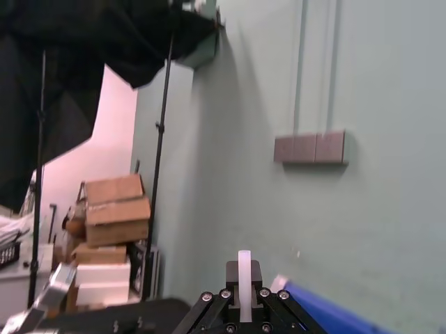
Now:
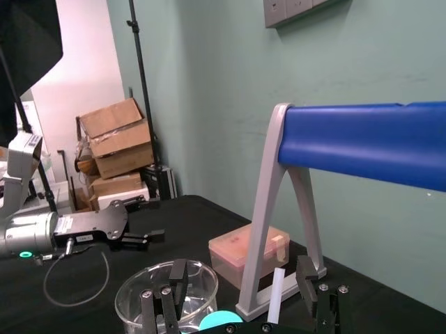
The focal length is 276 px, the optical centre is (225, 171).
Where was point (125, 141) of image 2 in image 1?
[121, 214]
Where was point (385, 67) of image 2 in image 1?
[369, 227]
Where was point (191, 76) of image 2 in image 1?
[199, 173]
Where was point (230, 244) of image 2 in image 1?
out of view
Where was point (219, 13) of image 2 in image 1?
[235, 132]
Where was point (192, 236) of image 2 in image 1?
out of view
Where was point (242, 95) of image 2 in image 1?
[243, 206]
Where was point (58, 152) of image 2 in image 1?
[50, 206]
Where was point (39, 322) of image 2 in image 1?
out of view
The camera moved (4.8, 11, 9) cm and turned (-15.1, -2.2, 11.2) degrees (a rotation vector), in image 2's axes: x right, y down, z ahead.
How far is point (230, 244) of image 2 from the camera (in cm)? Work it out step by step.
Match in image 1: out of view, so can't triangulate
Depth: about 45.0 cm
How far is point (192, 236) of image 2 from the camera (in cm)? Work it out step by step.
Match in image 1: out of view, so can't triangulate
Depth: about 59.9 cm
